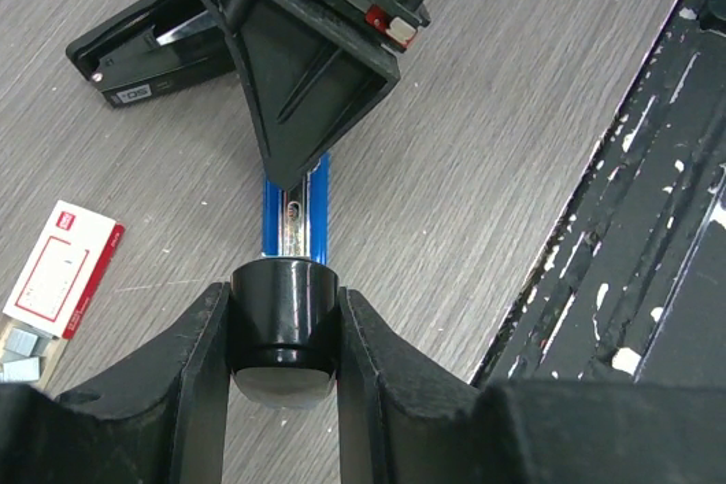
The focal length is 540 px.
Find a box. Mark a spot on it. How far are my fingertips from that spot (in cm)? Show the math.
Where the fingertips would meet: at (279, 297), depth: about 14.9 cm
Box: at (51, 295), depth: about 28.8 cm
Ahead = object depth - fingertip depth = 28.8 - 14.9 = 13.9 cm
Right of the fingertips: about -12.5 cm
Down from the fingertips: about 1.5 cm
Distance = sqrt(ahead^2 + right^2 + down^2) = sqrt(13.9^2 + (-12.5)^2 + 1.5^2) = 18.8 cm
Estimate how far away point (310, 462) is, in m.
0.263
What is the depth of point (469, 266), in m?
0.286
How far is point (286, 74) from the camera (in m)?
0.209
